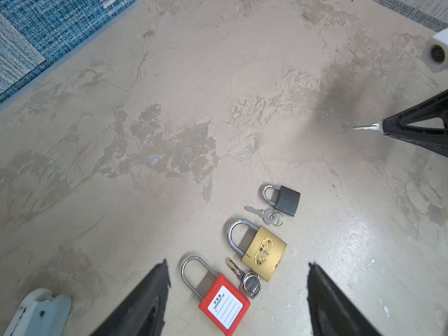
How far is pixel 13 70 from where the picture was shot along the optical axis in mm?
355

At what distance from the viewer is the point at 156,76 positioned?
0.35 meters

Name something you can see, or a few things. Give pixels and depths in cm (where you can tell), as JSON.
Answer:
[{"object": "white label", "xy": [225, 308], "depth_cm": 23.2}, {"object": "brass padlock", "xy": [263, 254], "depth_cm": 25.1}, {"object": "small silver key", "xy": [365, 127]}, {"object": "small dark grey padlock", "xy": [287, 199], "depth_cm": 27.6}]

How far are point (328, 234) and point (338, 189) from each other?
0.06 meters

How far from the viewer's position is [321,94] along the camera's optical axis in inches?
13.42

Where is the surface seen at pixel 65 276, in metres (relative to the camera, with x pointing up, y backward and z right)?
(-0.120, -0.264, -0.187)

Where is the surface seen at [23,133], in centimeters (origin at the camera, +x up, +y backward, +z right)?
(4.9, -32.5, -29.6)

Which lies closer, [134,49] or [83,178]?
[83,178]

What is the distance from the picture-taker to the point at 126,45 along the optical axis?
14.80 inches

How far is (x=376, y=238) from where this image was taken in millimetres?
269

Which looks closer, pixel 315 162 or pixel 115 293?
pixel 115 293

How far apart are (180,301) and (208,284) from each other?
0.04 m

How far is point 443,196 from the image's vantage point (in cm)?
28.4

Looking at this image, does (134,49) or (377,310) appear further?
(134,49)

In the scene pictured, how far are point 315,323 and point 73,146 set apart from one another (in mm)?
358

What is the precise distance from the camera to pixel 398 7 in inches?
17.42

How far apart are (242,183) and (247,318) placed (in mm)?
153

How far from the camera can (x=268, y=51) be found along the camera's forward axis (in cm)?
37.1
